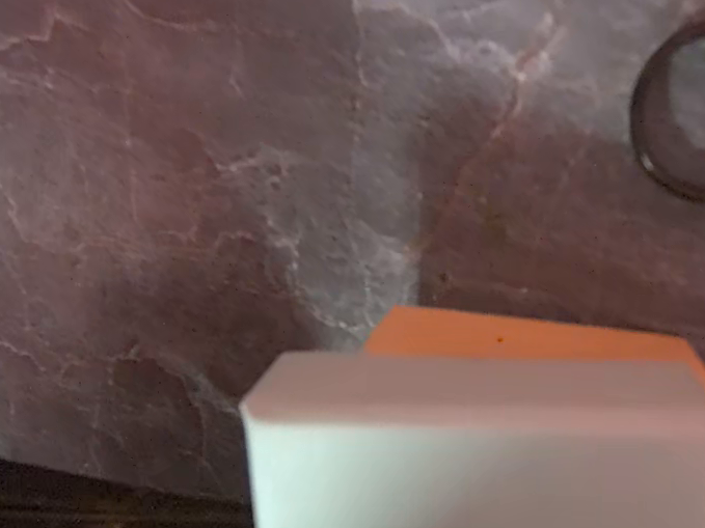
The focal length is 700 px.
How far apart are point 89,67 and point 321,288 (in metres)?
0.06

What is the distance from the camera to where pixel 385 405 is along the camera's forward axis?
0.07 metres

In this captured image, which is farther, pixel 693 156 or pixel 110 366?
pixel 110 366

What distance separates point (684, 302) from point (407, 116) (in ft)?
0.17

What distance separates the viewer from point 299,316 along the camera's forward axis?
5.16 inches

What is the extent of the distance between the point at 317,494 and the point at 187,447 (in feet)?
0.26

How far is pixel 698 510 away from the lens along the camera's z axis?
2.61 inches

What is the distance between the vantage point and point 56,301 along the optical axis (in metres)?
0.15

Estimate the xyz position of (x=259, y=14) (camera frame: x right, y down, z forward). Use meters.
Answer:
(-0.014, -0.038, 0.123)

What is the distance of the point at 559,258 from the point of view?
11.0cm

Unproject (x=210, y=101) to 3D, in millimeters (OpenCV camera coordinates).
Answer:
(-24, -26, 129)

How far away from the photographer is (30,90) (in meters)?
0.14

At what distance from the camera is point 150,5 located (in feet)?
0.43

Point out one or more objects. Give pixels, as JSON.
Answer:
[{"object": "black ring", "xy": [645, 119]}]

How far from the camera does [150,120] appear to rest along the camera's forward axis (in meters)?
0.14

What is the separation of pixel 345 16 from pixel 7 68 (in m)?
0.07

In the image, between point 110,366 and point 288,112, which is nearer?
point 288,112

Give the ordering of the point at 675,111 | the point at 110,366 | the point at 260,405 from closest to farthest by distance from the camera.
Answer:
the point at 260,405 → the point at 675,111 → the point at 110,366
